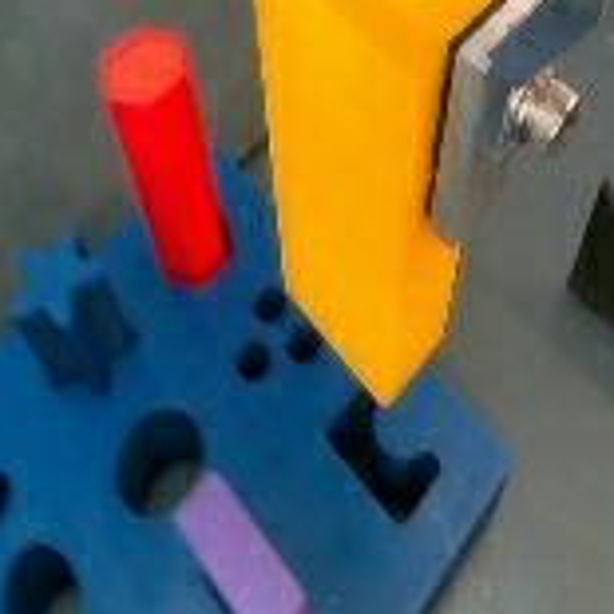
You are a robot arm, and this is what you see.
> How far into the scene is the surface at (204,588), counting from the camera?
28.0 cm.
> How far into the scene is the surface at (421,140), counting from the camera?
11.5 cm.
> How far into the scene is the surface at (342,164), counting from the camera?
13.6 cm.
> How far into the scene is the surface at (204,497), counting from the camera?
24.4 cm.
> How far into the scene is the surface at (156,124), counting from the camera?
27.2 cm.
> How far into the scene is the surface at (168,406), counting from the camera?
31.9 cm.
